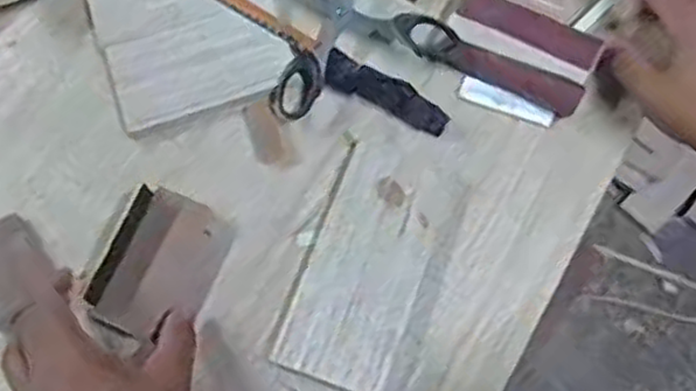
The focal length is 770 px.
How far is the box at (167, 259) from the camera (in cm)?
47.7
